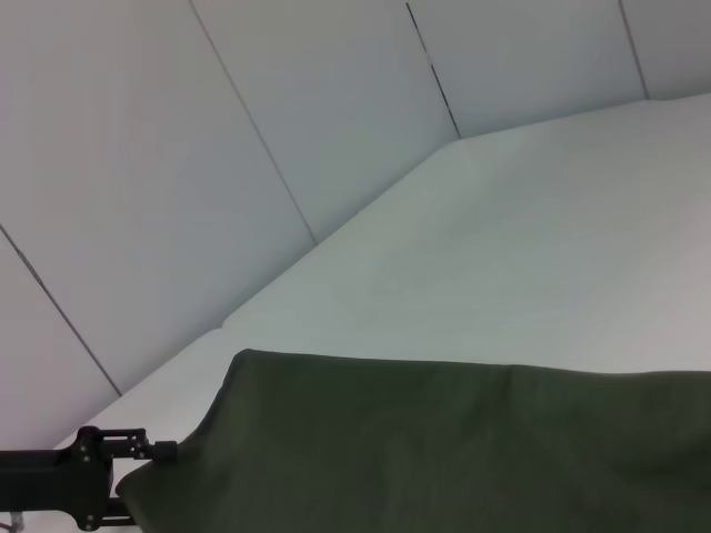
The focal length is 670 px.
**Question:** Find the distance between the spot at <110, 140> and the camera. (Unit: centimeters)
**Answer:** 90.8

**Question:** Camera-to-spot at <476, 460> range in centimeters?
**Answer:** 47.7

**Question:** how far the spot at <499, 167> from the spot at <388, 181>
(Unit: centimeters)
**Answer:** 24.9

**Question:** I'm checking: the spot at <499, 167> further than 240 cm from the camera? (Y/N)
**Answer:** N

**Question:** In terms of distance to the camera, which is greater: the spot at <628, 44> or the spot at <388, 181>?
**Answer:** spot at <388, 181>

